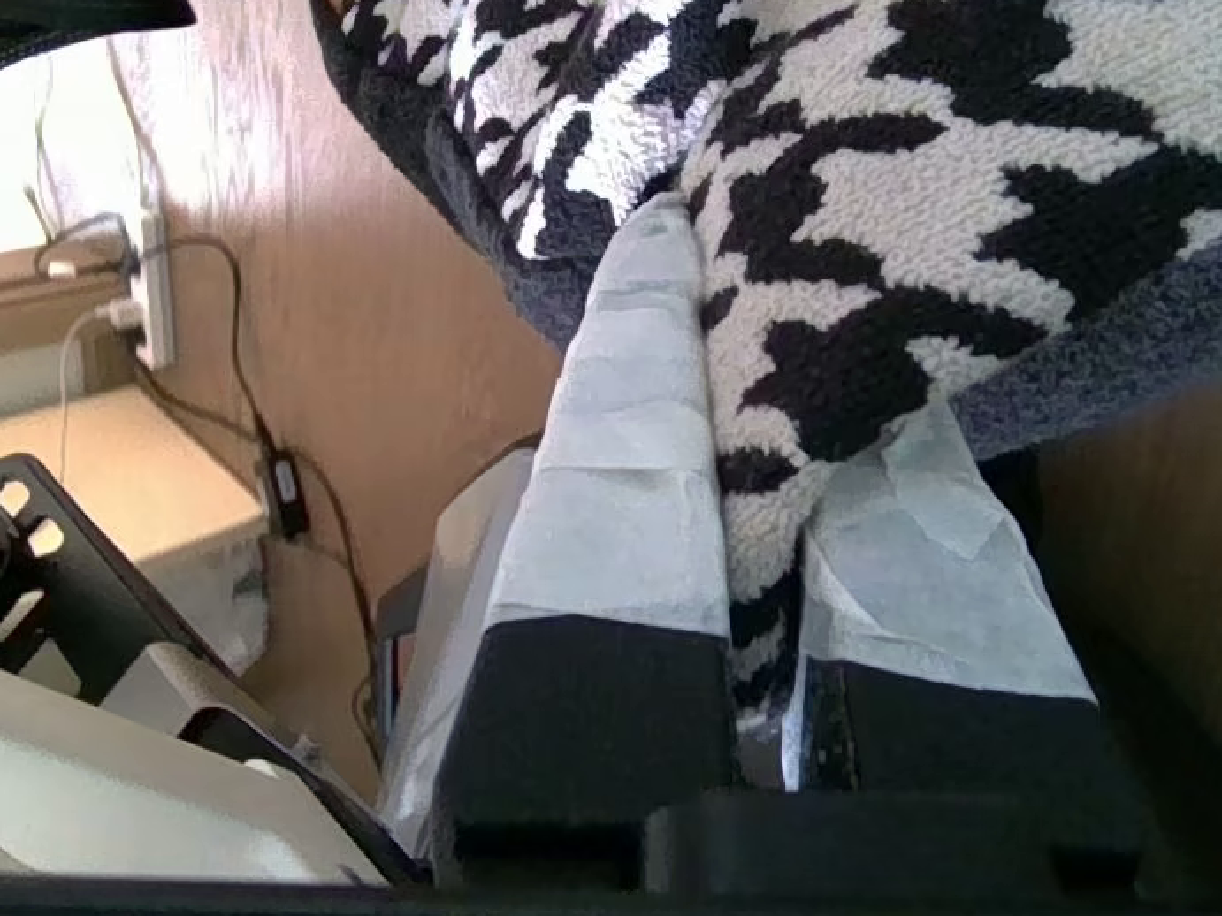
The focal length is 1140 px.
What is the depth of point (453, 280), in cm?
98.4
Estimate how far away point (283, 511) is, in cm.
125.3
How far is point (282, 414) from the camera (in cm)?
126.3
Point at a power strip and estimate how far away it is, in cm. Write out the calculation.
Location: (147, 227)
Opposite edges: (143, 209), (159, 370)
Span in pixels = sqrt((159 - 143)**2 + (370 - 209)**2) = 162 px
Actual span ~ 20.6 cm
Depth = focal length * actual span / span in pixels = 1140 * 20.6 / 162 = 145.0 cm
